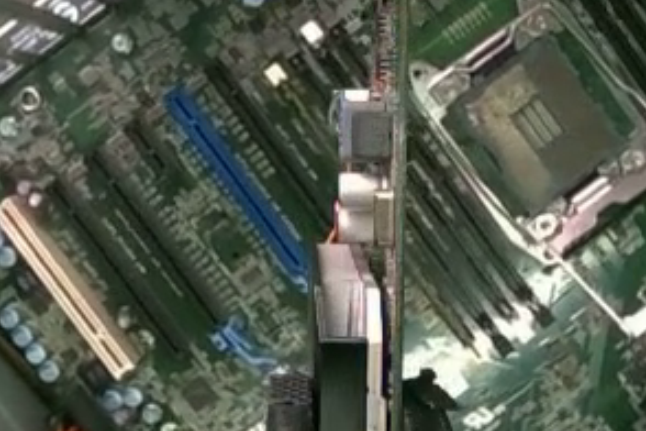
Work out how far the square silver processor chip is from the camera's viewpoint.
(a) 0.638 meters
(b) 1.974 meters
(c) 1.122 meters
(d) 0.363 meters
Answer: d
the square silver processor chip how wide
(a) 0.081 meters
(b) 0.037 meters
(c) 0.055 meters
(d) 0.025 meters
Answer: c
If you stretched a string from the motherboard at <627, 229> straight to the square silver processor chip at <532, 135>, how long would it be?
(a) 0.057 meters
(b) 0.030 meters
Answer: a
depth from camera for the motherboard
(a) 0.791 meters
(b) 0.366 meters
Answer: b
